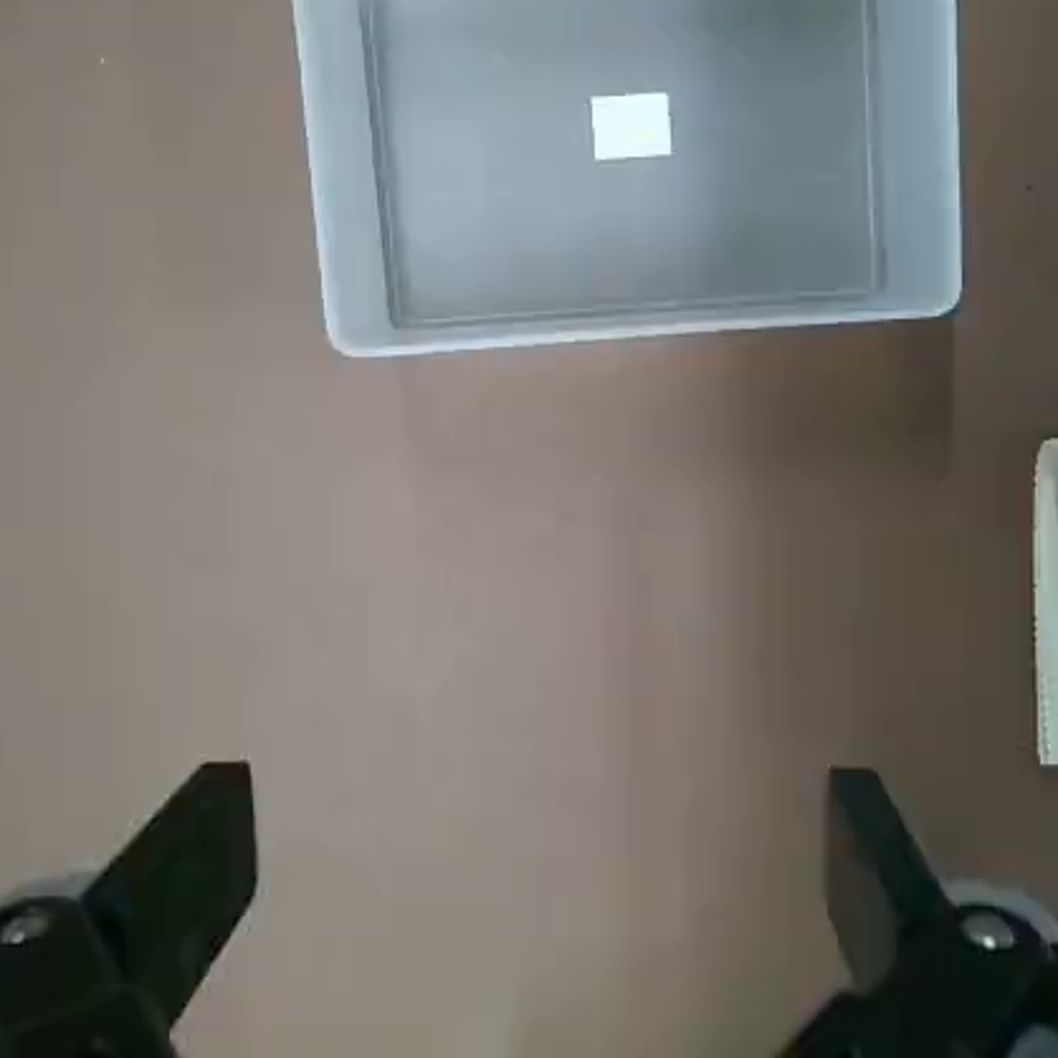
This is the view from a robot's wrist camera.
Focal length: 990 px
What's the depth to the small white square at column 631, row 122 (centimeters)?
58.1cm
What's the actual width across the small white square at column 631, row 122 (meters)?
0.045m
